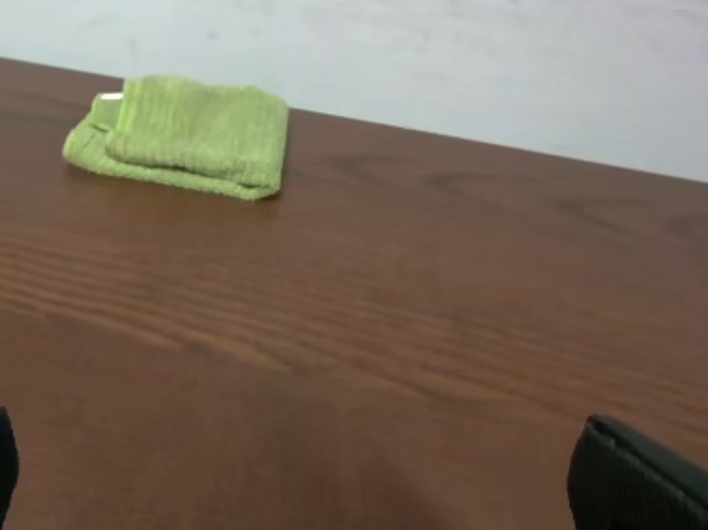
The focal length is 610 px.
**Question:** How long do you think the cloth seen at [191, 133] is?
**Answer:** 16.1 centimeters.

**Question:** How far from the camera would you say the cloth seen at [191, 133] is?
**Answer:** 48.2 centimeters.

